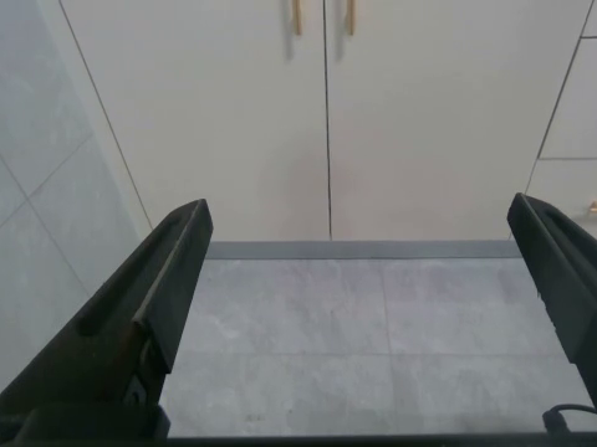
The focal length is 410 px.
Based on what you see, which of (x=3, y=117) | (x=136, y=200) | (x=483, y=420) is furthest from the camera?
(x=136, y=200)

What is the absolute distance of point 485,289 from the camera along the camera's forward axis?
0.937 meters

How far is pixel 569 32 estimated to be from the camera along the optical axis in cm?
61.3

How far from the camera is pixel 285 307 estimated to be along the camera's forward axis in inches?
37.19

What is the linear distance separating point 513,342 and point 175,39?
2.891ft

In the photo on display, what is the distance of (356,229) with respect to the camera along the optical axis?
0.928 meters

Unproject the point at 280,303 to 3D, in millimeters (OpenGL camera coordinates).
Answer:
(-41, -189, -956)

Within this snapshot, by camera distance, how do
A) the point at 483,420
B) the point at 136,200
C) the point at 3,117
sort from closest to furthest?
the point at 3,117, the point at 483,420, the point at 136,200

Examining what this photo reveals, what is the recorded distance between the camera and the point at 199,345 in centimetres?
87.4

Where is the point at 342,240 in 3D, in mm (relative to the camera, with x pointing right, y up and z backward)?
(106, -39, -949)

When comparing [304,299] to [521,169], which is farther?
[304,299]

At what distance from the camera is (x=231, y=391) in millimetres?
789

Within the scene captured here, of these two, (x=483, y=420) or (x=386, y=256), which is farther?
(x=386, y=256)

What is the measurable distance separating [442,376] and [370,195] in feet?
1.317

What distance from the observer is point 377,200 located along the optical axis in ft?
2.842

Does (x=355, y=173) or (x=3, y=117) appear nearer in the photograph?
(x=3, y=117)

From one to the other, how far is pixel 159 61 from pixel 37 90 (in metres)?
0.188

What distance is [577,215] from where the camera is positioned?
2.803ft

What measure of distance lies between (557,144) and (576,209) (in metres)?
0.196

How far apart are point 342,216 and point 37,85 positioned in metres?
0.598

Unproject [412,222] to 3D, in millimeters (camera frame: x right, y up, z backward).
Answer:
(262, 2, -903)

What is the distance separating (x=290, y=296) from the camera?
0.971 meters

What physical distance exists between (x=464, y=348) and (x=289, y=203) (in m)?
0.491
